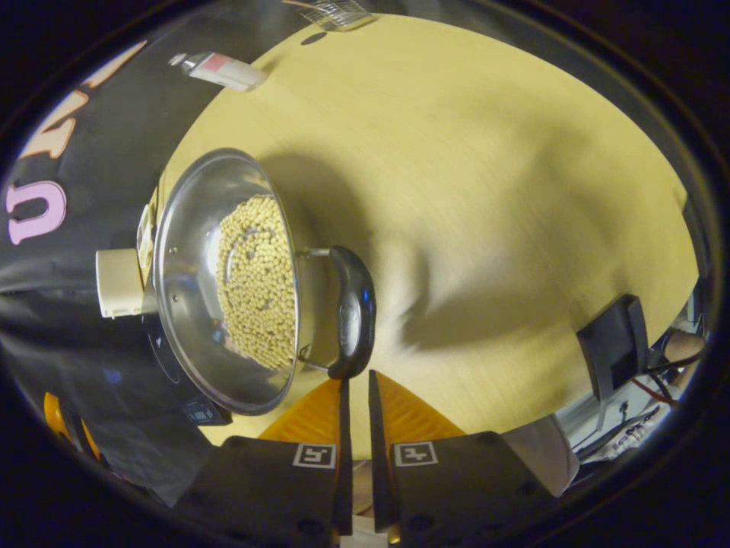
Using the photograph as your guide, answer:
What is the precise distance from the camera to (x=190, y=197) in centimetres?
22.2

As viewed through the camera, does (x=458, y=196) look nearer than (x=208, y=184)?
Yes

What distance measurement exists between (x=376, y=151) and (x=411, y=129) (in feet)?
0.127

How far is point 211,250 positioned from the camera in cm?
28.0

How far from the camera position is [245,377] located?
0.234m

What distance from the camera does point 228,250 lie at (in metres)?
0.272

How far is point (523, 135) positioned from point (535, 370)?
20.9 cm

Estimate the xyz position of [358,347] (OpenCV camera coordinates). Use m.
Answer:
(-0.003, 0.038, 0.107)

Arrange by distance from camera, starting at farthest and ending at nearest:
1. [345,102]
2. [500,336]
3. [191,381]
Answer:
[191,381]
[345,102]
[500,336]

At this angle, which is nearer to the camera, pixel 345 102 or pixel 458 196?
pixel 458 196

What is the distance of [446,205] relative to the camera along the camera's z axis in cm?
16.8

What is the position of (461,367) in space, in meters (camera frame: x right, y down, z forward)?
(0.078, 0.083, 0.170)

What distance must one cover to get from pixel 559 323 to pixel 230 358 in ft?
1.143

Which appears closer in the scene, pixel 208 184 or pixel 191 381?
pixel 208 184

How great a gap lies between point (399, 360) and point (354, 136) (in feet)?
0.762

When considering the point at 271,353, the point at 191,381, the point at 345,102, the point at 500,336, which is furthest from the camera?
the point at 191,381

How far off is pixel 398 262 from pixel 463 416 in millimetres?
165

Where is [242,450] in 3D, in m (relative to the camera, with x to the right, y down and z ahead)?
(-0.040, 0.067, 0.052)

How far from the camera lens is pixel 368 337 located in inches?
4.24

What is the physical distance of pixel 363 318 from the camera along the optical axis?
4.19 inches

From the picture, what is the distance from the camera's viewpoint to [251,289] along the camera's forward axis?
10.22 inches

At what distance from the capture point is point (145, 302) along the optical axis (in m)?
0.379

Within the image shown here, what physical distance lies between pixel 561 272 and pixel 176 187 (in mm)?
383
